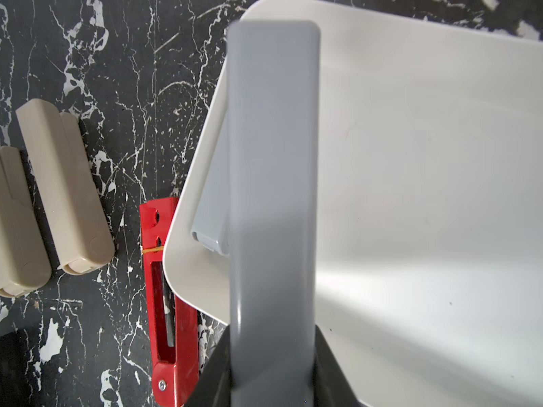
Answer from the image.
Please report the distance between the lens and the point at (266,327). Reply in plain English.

The camera is separated from the point at (266,327) by 2.6 inches.

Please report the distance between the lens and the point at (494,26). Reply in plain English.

The camera is separated from the point at (494,26) by 5.6 inches.

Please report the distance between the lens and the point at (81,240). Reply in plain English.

The camera is separated from the point at (81,240) by 7.4 inches.

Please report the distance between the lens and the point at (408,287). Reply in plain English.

The camera is separated from the point at (408,287) by 5.9 inches.

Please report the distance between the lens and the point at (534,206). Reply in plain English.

The camera is separated from the point at (534,206) by 5.2 inches.

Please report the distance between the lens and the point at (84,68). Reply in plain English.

The camera is separated from the point at (84,68) by 9.1 inches.

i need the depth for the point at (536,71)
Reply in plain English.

From the viewpoint of this photo, the point at (536,71) is 4.4 inches away.

